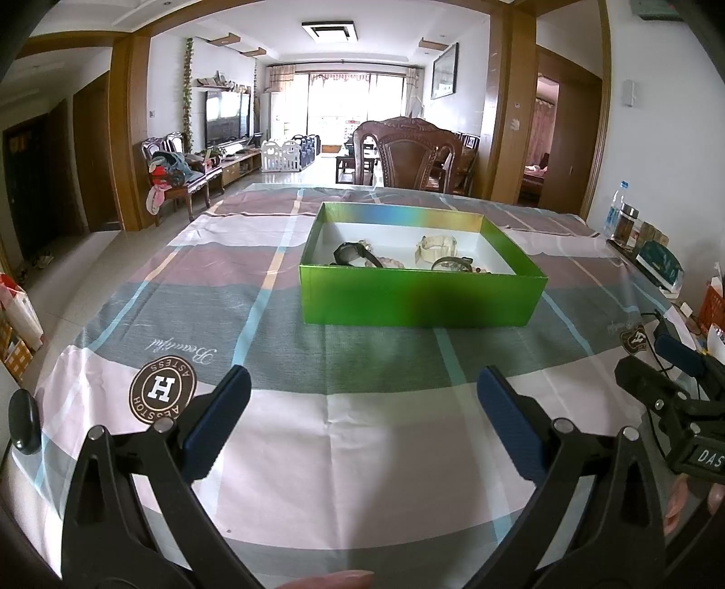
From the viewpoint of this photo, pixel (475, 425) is 20.2 cm away.
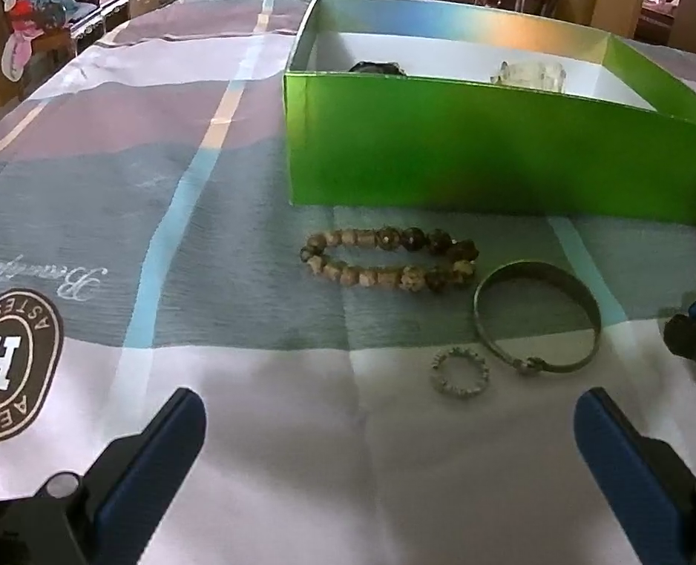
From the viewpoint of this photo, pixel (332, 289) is 19.5 cm away.
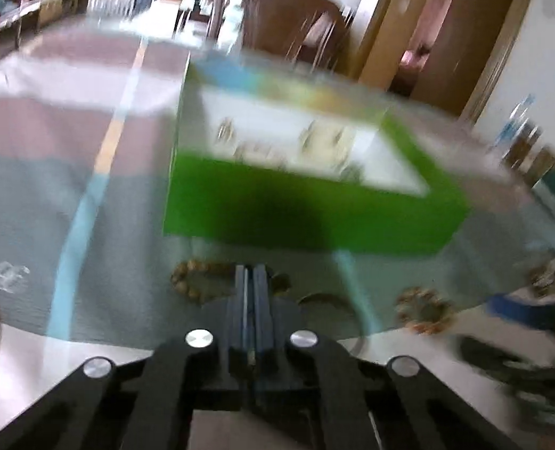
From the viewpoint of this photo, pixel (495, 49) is 224.1 cm away.
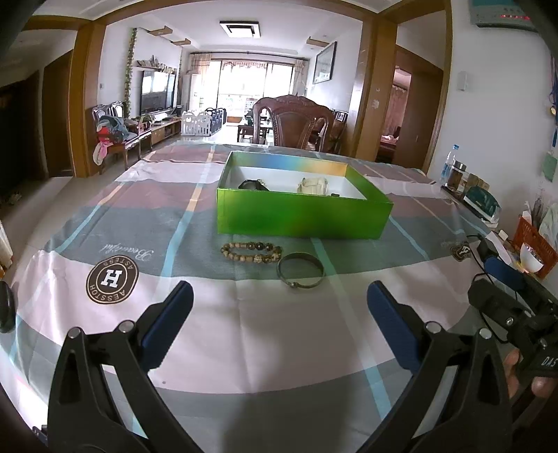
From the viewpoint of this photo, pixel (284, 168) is 46.7 cm away.
